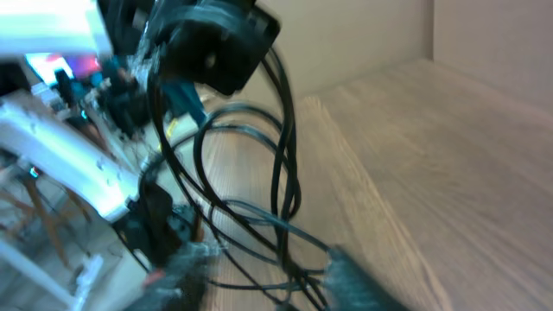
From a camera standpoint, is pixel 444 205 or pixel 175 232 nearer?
pixel 444 205

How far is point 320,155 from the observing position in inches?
25.79

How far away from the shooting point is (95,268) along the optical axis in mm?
1683

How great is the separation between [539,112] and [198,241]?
71.9 cm

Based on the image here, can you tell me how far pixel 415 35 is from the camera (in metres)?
0.887

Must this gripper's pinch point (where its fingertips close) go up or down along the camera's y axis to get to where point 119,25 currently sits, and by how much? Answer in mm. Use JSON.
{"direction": "up", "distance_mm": 154}

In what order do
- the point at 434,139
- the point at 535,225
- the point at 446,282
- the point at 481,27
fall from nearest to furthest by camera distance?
the point at 446,282 < the point at 535,225 < the point at 434,139 < the point at 481,27

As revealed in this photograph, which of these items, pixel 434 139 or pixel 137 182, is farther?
pixel 434 139

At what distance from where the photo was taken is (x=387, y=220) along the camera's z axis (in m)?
0.453

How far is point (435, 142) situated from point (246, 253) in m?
0.436

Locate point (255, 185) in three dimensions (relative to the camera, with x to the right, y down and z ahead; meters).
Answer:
(-0.043, 0.071, 0.636)

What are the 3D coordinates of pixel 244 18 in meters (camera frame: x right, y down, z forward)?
(-0.019, -0.086, 0.179)

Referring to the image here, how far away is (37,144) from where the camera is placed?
1.189ft

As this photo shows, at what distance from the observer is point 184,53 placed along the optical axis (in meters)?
0.159

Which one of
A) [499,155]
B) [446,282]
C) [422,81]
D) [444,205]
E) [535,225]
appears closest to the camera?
[446,282]

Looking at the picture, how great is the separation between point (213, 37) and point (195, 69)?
23 millimetres

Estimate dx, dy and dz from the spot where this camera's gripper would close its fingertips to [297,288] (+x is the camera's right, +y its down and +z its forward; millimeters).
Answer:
(34, 159, 310)

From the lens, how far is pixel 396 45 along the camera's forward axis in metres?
0.900

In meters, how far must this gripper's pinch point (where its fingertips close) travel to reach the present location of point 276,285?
0.363

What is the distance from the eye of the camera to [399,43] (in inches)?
35.34

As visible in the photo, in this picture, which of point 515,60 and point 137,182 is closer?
point 137,182

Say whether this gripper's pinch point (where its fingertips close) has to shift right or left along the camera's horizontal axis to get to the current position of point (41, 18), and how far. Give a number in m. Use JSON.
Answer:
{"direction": "left", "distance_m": 0.227}

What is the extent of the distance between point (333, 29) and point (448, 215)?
0.649 metres

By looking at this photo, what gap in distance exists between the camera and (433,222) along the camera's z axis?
1.397ft

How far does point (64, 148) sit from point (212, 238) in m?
0.289

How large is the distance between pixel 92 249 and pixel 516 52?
2290 mm

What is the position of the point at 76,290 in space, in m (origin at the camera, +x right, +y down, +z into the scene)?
(-1.121, 0.776, 1.575)
